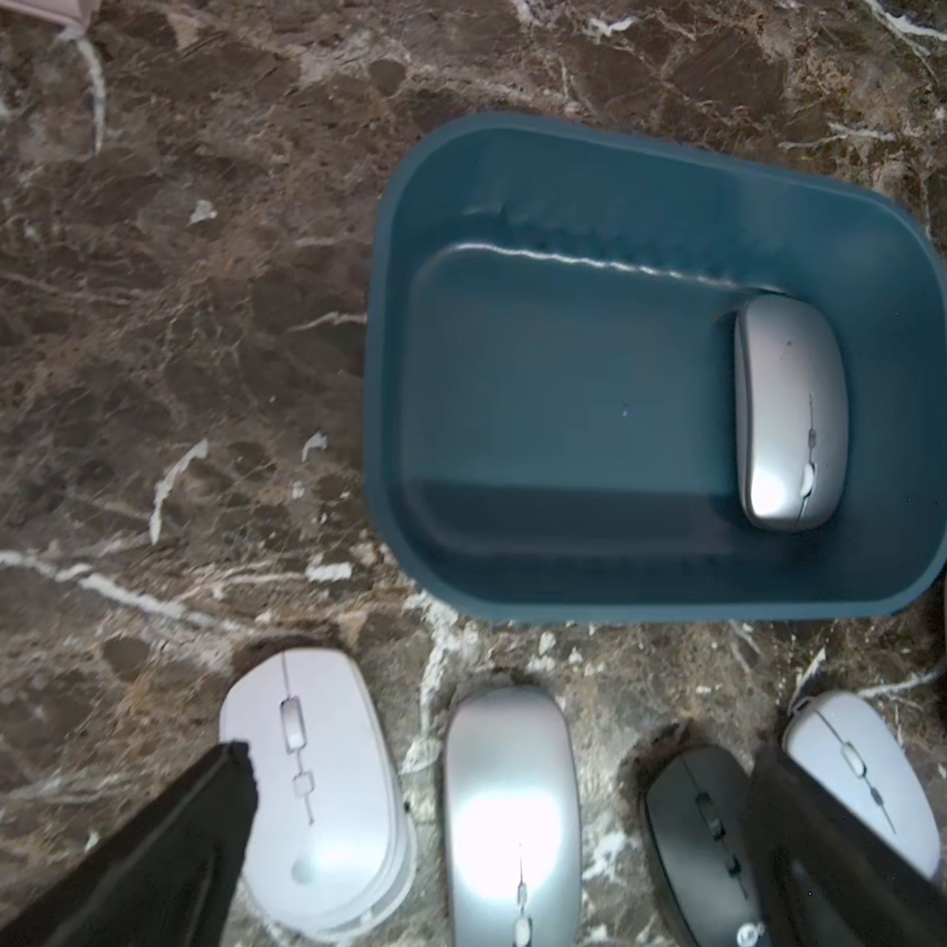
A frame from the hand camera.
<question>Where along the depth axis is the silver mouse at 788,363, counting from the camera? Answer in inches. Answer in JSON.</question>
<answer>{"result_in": 9.9}</answer>
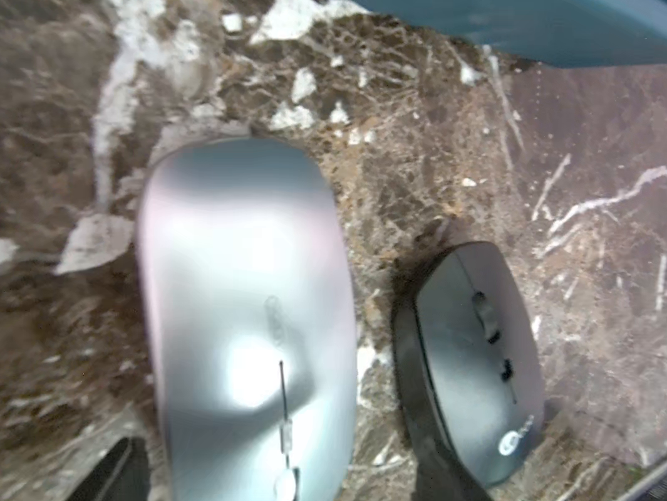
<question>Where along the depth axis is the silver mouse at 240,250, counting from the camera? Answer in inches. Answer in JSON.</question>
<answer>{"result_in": 3.9}</answer>
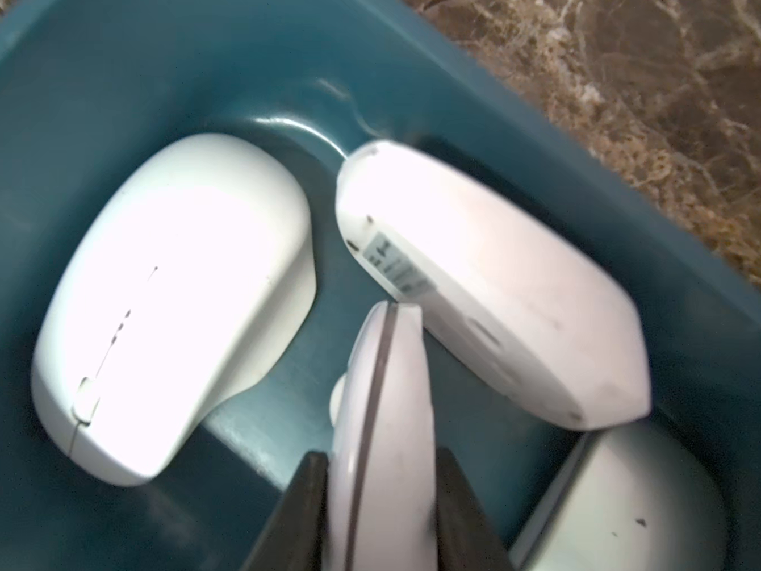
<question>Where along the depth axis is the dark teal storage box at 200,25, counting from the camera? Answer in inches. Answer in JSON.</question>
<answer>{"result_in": 3.9}</answer>
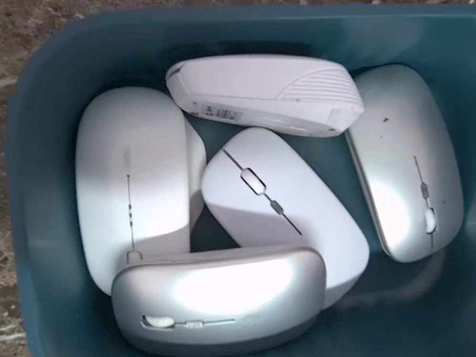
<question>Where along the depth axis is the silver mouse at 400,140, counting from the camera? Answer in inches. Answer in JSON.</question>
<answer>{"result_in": 7.8}</answer>
